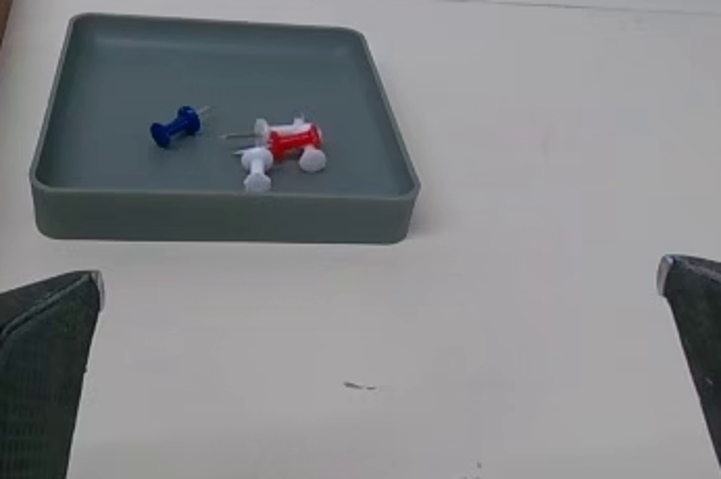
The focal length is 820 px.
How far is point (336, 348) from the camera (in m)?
0.175
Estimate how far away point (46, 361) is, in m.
0.082
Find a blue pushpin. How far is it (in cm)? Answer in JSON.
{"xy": [186, 123], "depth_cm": 22.3}
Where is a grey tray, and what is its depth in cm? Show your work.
Location: (103, 184)
Edge pixels: (45, 126), (399, 132)
Size in the image = sqrt((399 - 45)^2 + (132 - 126)^2) = 354 px
True size: about 9.4 cm
Distance from the camera = focal length * true size / size in the image = 820 * 9.4 / 354 = 21.8 cm
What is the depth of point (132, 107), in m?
0.231
